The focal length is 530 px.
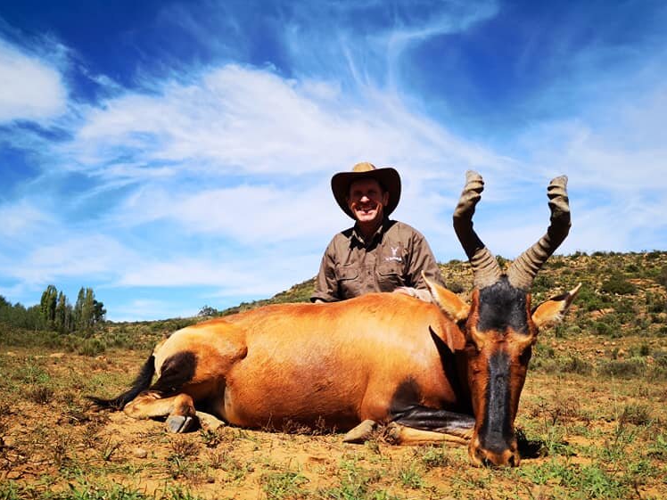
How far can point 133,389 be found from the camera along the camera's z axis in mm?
5666

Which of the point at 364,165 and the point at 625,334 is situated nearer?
the point at 364,165

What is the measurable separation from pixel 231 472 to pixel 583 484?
7.65ft

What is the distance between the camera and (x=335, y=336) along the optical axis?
5095 millimetres

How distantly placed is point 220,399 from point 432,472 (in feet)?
8.20

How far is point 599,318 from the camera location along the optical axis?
2299cm

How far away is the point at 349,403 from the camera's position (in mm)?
4941

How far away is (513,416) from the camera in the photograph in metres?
3.83

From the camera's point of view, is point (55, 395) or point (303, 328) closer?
point (303, 328)

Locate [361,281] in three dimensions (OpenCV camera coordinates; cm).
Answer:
(37, 42, 697)

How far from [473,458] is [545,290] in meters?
25.1

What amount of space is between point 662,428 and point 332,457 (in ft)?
13.0

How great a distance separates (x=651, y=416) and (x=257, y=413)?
478 centimetres

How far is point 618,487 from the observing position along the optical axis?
10.8ft

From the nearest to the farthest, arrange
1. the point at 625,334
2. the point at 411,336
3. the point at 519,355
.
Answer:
the point at 519,355, the point at 411,336, the point at 625,334

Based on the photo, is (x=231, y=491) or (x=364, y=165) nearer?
(x=231, y=491)

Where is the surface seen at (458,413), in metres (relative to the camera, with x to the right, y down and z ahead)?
(1.10, 1.44, 4.56)

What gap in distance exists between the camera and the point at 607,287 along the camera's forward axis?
28033mm

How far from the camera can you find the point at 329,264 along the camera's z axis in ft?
23.9

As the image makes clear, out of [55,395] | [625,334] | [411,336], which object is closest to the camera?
[411,336]

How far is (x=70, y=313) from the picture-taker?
2695 cm

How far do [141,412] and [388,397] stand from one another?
2.47 meters

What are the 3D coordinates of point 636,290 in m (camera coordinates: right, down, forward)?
(15.98, 2.18, 27.46)
